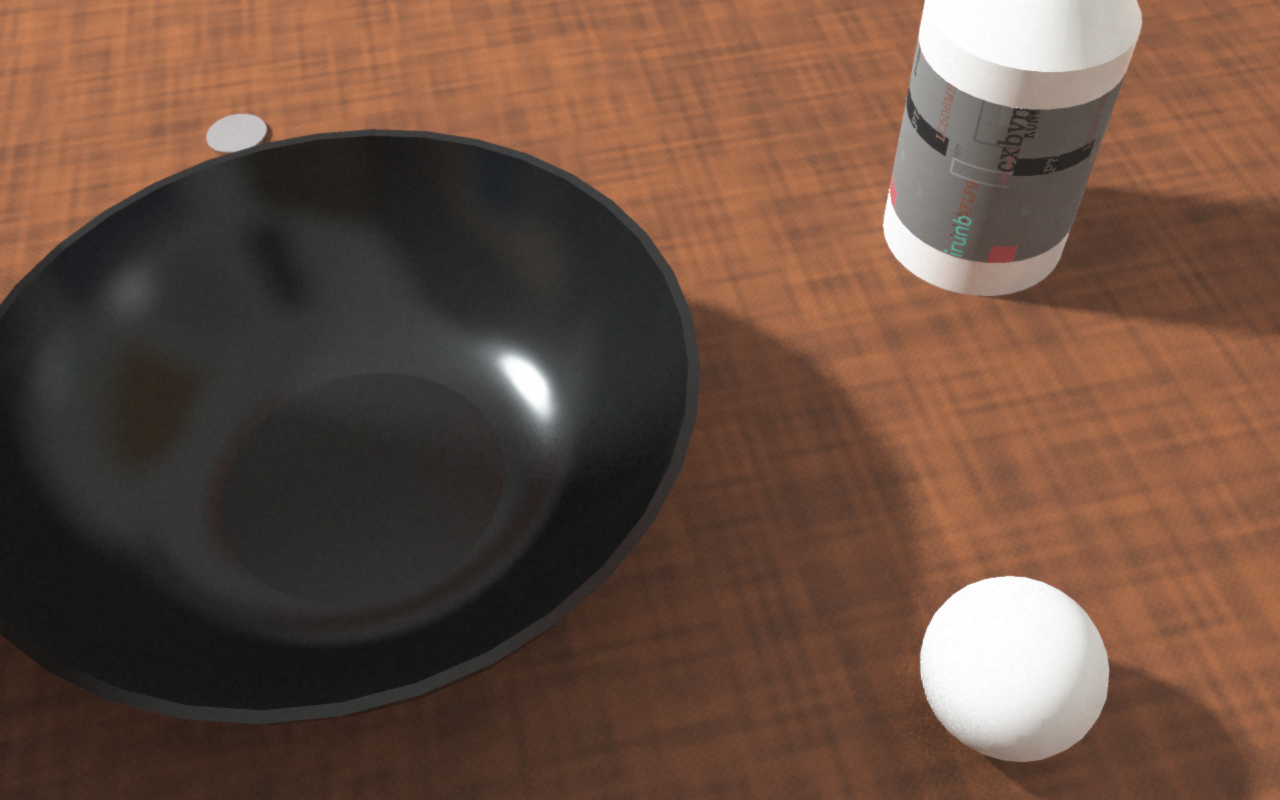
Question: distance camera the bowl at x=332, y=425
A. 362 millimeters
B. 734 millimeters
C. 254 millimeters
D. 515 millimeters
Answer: A

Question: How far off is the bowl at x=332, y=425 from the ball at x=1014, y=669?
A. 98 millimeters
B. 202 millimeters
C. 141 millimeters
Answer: B

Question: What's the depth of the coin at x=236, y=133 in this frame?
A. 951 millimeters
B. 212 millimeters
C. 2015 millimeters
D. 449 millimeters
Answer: D

